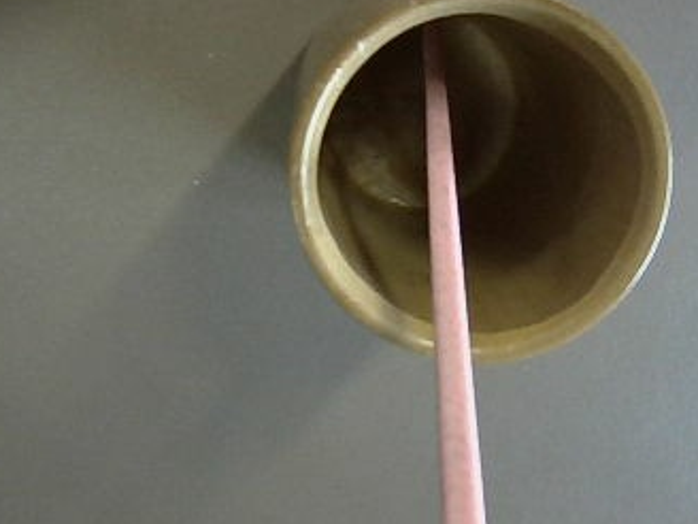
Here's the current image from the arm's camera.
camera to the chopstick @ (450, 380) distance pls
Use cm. about 17.2 cm
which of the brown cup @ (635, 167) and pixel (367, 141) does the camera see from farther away pixel (367, 141)
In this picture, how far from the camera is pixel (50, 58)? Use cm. about 32.2 cm
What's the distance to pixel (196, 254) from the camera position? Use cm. about 34.5 cm
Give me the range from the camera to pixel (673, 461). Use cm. about 37.6 cm
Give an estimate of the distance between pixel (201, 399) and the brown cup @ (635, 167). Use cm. about 19.3 cm
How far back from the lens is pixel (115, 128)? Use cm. about 33.0 cm
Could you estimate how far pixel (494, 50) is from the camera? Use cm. about 30.1 cm
